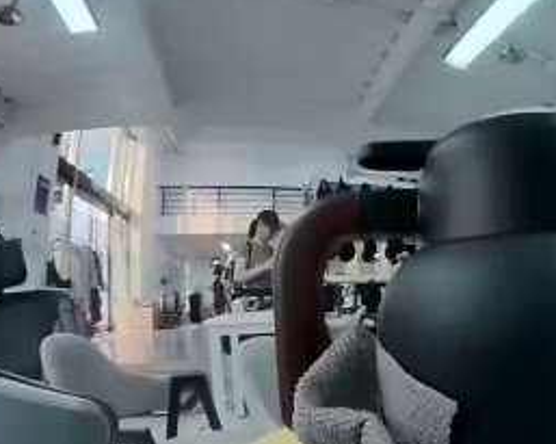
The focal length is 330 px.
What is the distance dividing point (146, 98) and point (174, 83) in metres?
0.32

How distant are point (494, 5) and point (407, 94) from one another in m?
1.66

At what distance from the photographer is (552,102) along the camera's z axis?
2759 millimetres

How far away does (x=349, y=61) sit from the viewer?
2.88 m

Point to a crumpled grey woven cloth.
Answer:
[368,427]

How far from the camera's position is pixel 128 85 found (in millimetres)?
3225

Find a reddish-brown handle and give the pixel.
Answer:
[299,297]

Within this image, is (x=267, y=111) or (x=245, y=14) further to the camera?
(x=267, y=111)

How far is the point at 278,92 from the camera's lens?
342.7 cm

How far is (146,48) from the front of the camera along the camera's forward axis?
8.236 feet

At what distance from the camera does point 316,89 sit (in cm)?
335.4

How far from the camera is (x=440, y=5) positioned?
1.88 m

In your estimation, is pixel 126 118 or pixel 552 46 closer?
pixel 552 46

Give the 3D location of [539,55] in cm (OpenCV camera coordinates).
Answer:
(206.1, -157.3, 213.8)

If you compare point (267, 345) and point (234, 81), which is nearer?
point (267, 345)

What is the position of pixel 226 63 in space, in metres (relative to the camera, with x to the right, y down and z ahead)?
(-0.507, -1.413, 3.010)

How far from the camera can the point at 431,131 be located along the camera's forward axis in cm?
377.7

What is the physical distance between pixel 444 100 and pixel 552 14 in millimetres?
1486

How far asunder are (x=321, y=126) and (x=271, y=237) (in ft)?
5.30
